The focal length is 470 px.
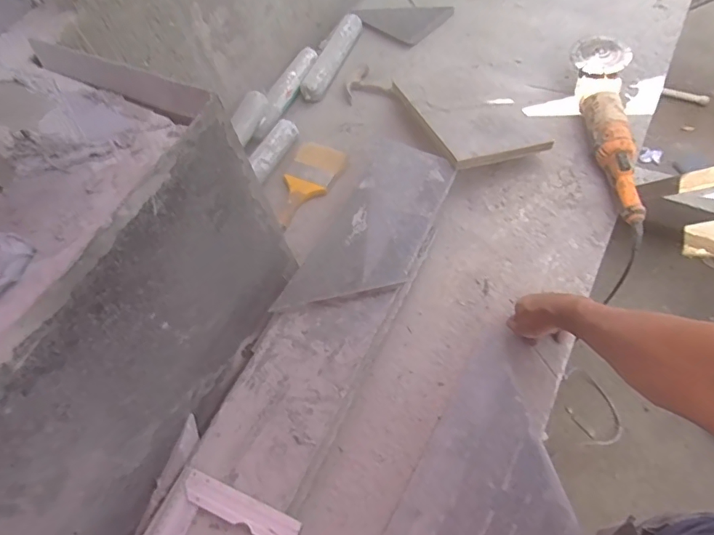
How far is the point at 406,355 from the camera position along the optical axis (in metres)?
0.751

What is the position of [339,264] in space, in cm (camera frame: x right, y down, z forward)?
(-2.6, -0.4, 72.3)

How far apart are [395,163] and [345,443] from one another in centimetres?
46.9

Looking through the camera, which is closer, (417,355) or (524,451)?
(524,451)

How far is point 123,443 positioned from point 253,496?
0.561 feet

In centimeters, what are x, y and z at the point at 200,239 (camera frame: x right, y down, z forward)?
(-18.0, -3.2, 54.2)

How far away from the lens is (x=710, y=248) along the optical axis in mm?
1597

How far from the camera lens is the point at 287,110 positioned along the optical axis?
3.482 feet

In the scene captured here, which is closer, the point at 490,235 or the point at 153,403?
the point at 153,403

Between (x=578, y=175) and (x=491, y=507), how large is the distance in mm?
602

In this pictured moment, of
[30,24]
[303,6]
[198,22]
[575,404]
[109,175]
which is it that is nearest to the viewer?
[109,175]

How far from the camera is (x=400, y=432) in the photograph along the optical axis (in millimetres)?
695

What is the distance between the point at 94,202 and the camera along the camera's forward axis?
0.452m

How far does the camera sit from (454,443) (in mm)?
659

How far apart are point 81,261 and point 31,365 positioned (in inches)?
3.81

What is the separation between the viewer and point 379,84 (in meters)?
1.037

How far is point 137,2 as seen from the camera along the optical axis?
704 millimetres

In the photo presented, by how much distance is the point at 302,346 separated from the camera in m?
0.690

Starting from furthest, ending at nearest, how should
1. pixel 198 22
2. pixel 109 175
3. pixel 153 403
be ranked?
pixel 198 22 > pixel 153 403 > pixel 109 175

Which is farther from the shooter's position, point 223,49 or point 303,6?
point 303,6

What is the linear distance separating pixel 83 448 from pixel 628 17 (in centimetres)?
135.4

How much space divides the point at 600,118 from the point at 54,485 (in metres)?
0.998

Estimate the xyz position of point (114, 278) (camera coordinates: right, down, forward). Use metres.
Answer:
(-0.229, 0.010, 0.444)
